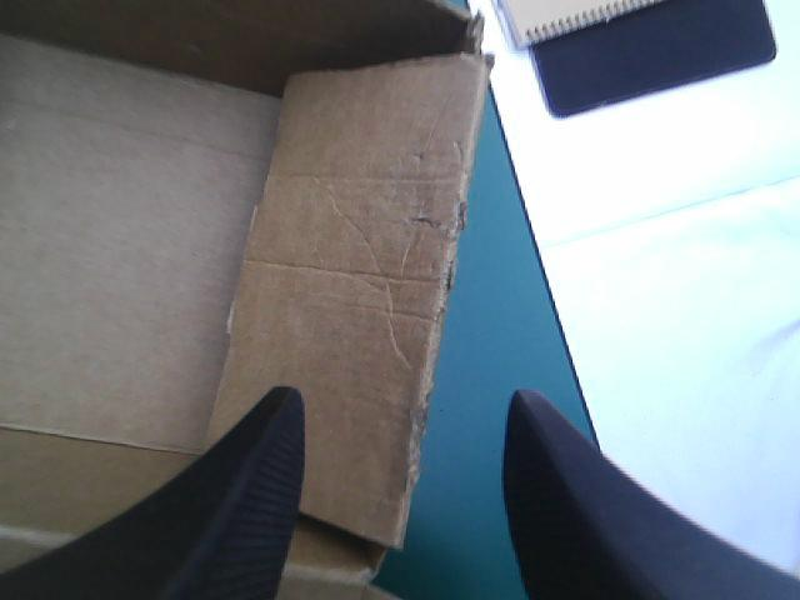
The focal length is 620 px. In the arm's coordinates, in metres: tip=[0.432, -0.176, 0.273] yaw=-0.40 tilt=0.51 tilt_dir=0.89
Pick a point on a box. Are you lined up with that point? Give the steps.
Box: pixel (176, 286)
Spot straight below the gripper: (354, 391)
Error right in the image ≈ -0.083 m
Error up in the image ≈ 0.045 m
Image right, in the arm's axes = (cos(yaw), sin(yaw)) = (cos(-0.40), sin(-0.40)) = (0.921, -0.389)
Image up, in the arm's axes = (-sin(yaw), cos(yaw)) = (0.389, 0.921)
Move = error right × image right + error up × image up = -0.083 × (0.921, -0.389) + 0.045 × (0.389, 0.921) = (-0.059, 0.074) m
Target = tip + move = (0.432, -0.176) + (-0.059, 0.074) = (0.373, -0.102) m
Distance to move = √((-0.059)² + 0.074²) = 0.095 m
Lined up (within 0.02 m)? 0.095 ≥ 0.02, so no
